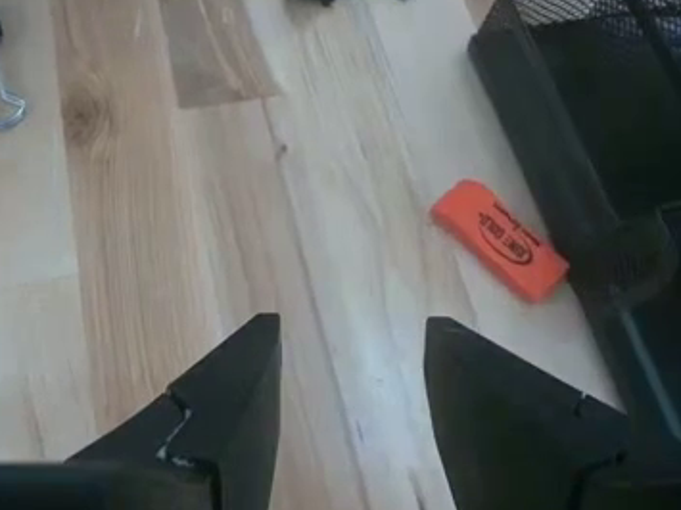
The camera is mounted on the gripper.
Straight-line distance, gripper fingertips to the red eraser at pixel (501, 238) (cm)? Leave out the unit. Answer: 13.4
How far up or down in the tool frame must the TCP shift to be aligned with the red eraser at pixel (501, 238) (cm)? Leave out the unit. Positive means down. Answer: 2.6
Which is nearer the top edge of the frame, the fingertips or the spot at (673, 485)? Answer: the fingertips
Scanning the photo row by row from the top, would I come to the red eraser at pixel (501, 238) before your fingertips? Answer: yes
